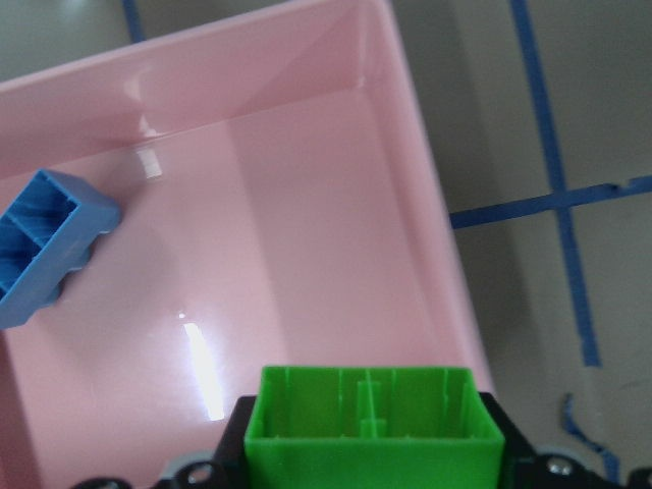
Going by the picture from the wrist, should the gripper shift up or shift down to point at the blue block at (x=51, y=224)?
Answer:
up
Say how far the tool tip is from the green block at (x=405, y=427). I need it in cm.
Answer:
1.8 centimeters
After a 8.4 centimeters push forward along its pointing axis, is the end effector still shy of the blue block at (x=51, y=224)? Reply YES or NO.
Answer:
YES
To center the gripper on the blue block at (x=51, y=224), go left or right?
Answer:
left
